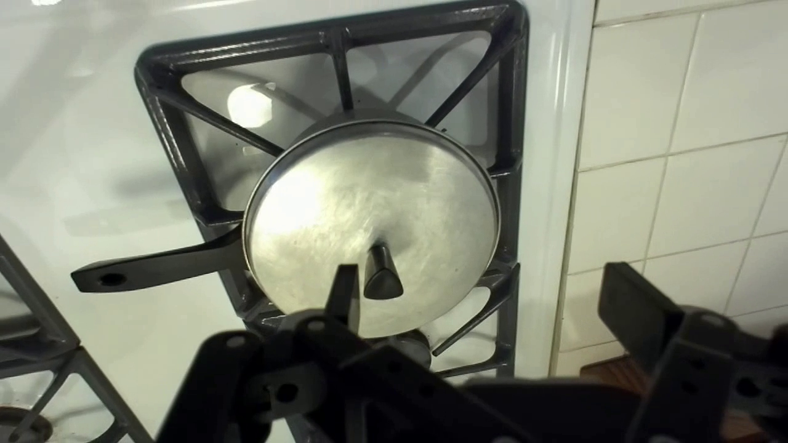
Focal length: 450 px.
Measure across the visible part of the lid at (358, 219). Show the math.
True size ≈ 15.5 cm
Edge pixels: (254, 188), (491, 260)
Apparent size = √((491 - 254)² + (260 - 188)²) = 248 px
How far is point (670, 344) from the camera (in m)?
0.099
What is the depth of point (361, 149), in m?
0.242
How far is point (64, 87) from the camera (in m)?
0.292
